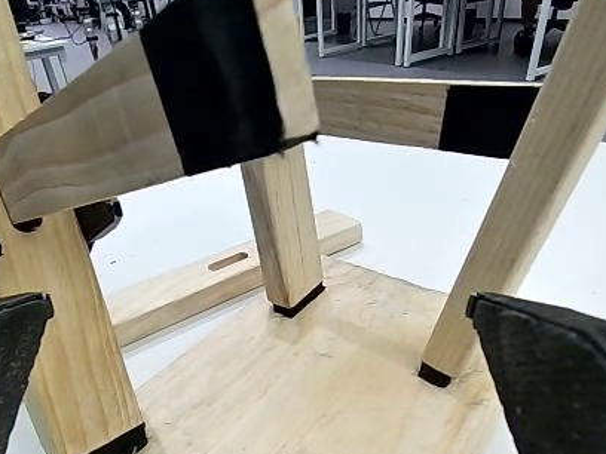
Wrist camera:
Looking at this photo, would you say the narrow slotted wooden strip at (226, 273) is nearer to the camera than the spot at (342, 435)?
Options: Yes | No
No
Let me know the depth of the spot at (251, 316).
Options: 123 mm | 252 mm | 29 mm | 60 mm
252 mm
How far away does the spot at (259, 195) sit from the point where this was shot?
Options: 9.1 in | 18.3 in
9.1 in
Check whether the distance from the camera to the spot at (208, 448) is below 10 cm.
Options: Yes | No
No
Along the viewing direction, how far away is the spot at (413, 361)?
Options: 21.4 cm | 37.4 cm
21.4 cm
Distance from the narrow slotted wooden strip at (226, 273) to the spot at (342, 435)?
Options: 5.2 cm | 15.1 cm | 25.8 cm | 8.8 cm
15.1 cm
